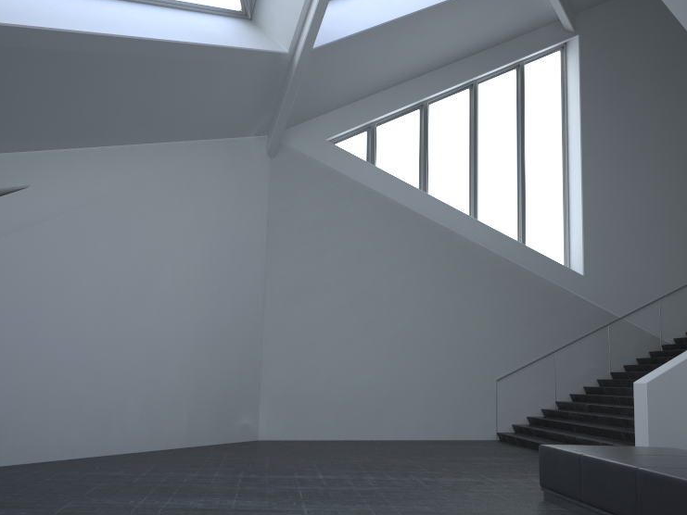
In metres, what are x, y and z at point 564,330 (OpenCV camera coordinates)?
(4.97, 1.64, 18.57)

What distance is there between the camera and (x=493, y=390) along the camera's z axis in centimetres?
1772

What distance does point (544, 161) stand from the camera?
64.7 ft

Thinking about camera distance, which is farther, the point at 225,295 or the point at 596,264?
the point at 596,264

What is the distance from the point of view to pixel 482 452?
14.4 metres

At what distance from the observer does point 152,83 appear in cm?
1227

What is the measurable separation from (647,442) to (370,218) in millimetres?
7870

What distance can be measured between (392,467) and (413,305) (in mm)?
6115

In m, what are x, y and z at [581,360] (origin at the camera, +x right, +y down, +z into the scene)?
(5.39, 2.34, 18.64)

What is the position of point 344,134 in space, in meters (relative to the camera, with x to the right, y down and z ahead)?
(0.02, -2.66, 17.74)

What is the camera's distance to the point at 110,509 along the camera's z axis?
287 inches

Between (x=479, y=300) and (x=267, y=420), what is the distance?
17.6 ft

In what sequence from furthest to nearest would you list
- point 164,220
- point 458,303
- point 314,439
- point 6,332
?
point 458,303, point 314,439, point 164,220, point 6,332

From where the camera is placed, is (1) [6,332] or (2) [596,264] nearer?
(1) [6,332]

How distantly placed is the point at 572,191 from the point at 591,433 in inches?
275

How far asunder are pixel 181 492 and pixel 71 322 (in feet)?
13.0

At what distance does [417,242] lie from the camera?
57.4 feet

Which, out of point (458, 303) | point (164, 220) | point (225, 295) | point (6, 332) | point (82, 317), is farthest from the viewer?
point (458, 303)

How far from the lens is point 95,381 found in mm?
11858

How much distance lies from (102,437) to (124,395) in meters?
0.73

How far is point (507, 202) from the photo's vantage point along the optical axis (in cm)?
1919

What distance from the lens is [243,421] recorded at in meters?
15.3

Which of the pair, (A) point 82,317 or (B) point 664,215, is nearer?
(A) point 82,317
